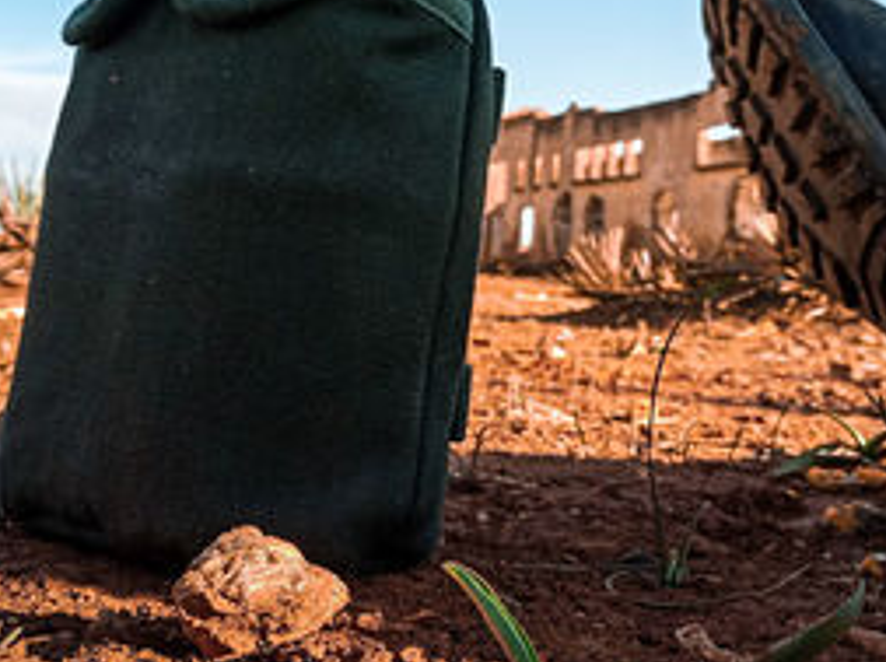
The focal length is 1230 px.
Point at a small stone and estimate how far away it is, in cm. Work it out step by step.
Position in the image: (253, 593)
Endpoints: (173, 600), (344, 586)
Size in the image = √((344 - 173)² + (600 - 586)²) = 172 px
True size ≈ 4.3 cm
Distance from the camera = focal length · true size / size in the image = 1230 · 4.3 / 172 = 30.8 cm
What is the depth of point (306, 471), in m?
0.363
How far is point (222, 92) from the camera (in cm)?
35.8
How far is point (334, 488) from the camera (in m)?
0.366
